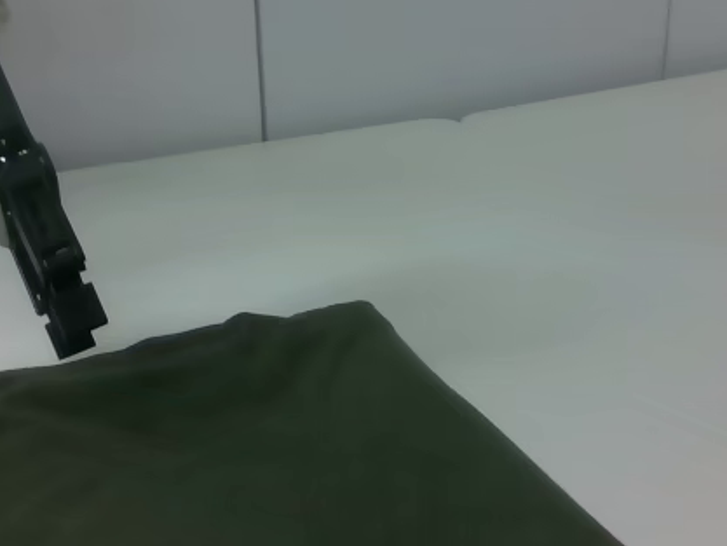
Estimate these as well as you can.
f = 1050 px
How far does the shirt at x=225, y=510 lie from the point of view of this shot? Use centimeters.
38.1 centimeters
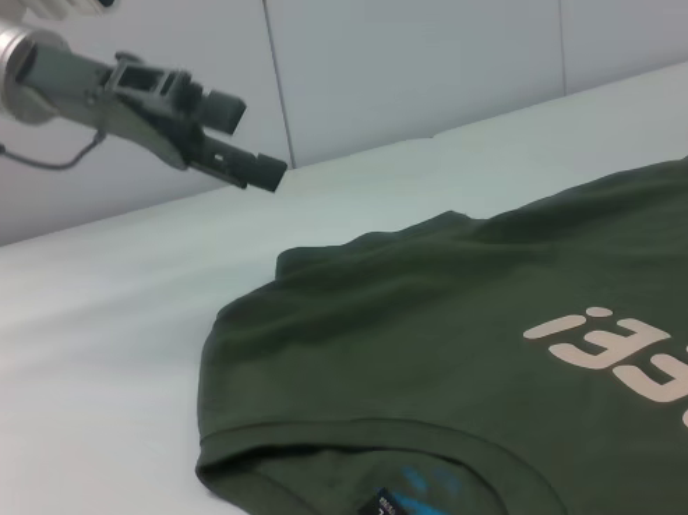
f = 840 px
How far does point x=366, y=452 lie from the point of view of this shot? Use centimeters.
35.1 centimeters
